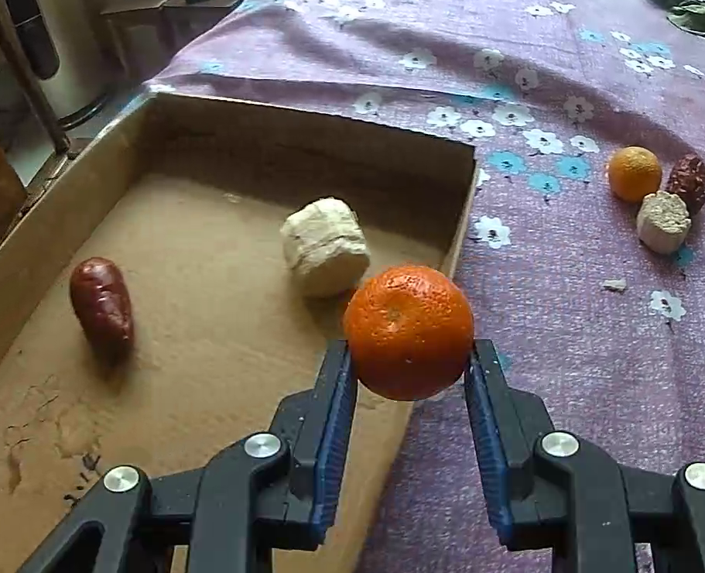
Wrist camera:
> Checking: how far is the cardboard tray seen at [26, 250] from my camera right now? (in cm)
around 20.9 cm
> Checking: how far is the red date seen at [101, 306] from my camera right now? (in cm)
around 18.4 cm
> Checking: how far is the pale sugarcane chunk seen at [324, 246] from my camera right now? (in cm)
around 19.2 cm
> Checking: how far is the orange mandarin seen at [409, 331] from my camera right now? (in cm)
around 10.9 cm
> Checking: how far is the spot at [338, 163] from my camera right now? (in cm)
around 24.9 cm
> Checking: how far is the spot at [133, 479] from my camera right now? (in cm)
around 7.3 cm
